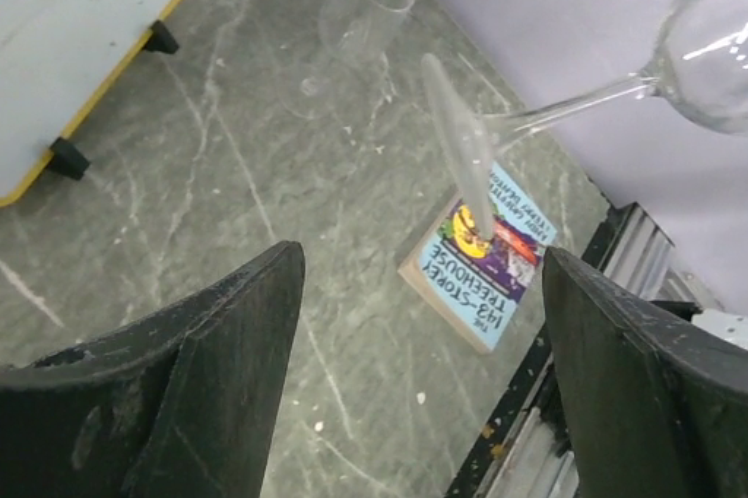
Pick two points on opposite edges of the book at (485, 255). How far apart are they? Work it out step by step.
Real span ≈ 13.4 cm
Edge pixels: (441, 213), (524, 292)
Apparent span = √((524 − 441)² + (292 − 213)²) = 115 px
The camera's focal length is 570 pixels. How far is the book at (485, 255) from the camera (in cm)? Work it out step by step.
Depth = focal length × real span / apparent span = 570 × 13.4 / 115 = 66.4 cm
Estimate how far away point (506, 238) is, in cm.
66.3
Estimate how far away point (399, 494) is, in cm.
49.9
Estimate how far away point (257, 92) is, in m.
0.582
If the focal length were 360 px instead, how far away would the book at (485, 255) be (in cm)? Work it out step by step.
Depth = focal length × real span / apparent span = 360 × 13.4 / 115 = 41.9 cm
